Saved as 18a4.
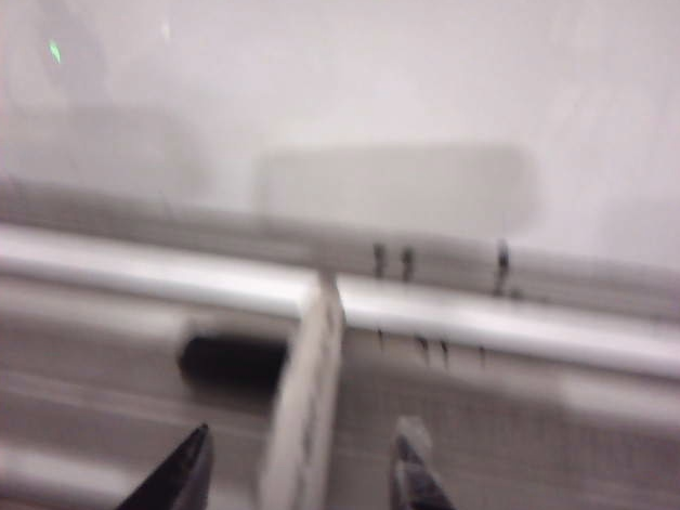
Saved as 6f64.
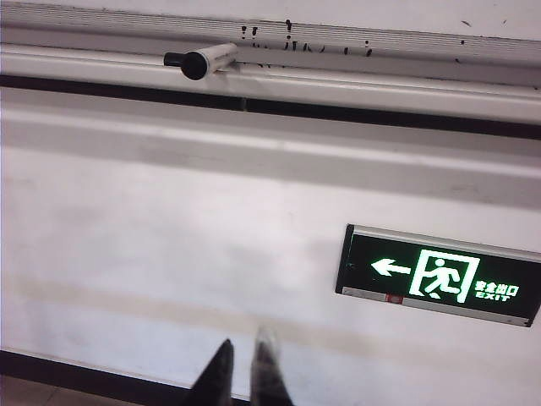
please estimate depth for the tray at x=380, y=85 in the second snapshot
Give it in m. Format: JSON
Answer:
{"estimate_m": 0.270}
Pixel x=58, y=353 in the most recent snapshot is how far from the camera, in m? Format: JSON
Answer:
{"estimate_m": 0.609}
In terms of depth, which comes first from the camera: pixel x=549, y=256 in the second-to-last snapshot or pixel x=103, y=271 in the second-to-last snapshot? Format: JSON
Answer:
{"estimate": "pixel x=549, y=256 in the second-to-last snapshot"}
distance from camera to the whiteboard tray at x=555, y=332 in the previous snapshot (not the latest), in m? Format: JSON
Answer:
{"estimate_m": 0.153}
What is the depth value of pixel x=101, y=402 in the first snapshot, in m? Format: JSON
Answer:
{"estimate_m": 0.146}
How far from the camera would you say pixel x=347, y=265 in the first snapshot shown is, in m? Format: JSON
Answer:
{"estimate_m": 0.156}
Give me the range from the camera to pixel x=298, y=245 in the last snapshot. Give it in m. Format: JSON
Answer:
{"estimate_m": 0.421}
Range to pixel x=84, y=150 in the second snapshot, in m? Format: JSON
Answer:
{"estimate_m": 0.412}
